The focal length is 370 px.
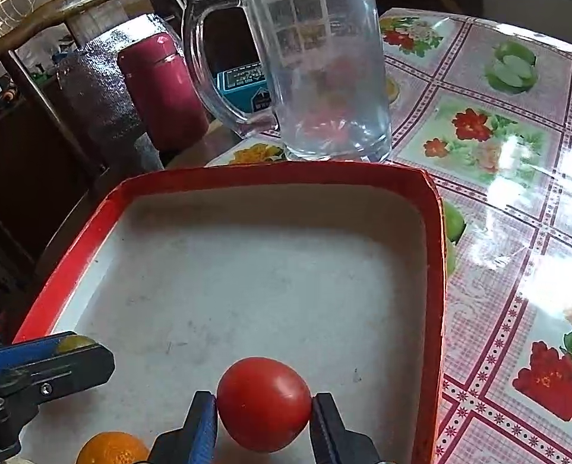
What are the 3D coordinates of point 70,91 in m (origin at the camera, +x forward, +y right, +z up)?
(0.511, -0.350, 0.258)

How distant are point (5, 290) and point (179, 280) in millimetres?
1090

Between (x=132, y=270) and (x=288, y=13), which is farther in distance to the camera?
(x=132, y=270)

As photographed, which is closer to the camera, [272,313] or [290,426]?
[290,426]

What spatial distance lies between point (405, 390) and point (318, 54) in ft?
0.602

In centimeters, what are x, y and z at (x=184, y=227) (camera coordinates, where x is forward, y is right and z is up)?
(23.0, -6.5, 0.4)

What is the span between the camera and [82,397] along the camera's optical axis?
154 mm

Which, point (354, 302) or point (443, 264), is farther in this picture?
point (354, 302)

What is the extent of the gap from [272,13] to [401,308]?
17.4cm

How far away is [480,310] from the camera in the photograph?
0.152m

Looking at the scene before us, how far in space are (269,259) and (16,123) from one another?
984 millimetres

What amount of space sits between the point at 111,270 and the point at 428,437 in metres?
0.207

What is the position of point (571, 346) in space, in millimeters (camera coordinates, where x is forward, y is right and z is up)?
(127, 136, -44)

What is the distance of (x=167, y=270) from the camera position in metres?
0.206

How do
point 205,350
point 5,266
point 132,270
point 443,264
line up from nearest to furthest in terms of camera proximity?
1. point 443,264
2. point 205,350
3. point 132,270
4. point 5,266

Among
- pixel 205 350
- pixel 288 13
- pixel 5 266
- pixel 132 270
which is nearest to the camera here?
pixel 205 350

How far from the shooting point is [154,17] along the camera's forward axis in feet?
1.995

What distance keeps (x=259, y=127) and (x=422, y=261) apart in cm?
14.3

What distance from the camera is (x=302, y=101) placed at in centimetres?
22.3

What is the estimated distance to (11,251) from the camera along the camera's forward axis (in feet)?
2.976

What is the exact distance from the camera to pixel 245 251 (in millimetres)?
204

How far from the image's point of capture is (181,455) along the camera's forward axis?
0.246ft

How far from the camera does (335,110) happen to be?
0.728 ft
